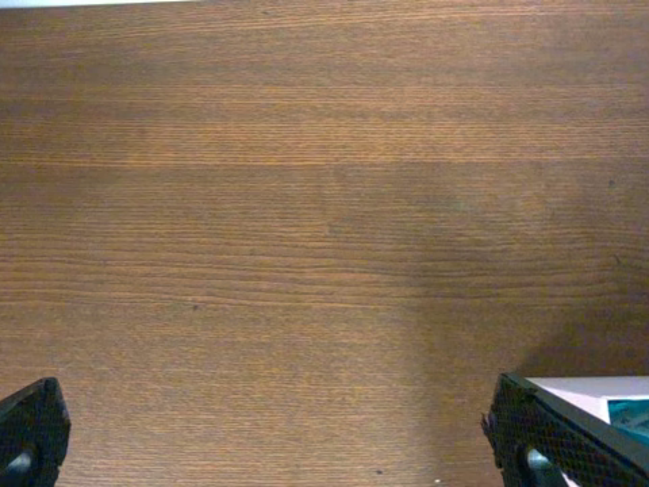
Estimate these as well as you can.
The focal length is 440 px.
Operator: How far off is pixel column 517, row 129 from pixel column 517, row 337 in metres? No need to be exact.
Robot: 0.15 m
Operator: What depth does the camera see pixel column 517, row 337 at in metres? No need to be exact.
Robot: 0.31 m
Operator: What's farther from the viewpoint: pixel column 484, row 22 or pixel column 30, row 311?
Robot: pixel column 484, row 22
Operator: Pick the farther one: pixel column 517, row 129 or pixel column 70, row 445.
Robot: pixel column 517, row 129
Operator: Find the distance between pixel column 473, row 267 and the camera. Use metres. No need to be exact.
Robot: 0.32 m
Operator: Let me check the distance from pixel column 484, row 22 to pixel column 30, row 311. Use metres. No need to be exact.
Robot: 0.41 m
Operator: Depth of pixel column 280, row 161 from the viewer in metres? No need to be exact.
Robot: 0.33 m
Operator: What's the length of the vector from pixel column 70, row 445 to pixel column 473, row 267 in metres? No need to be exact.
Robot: 0.30 m
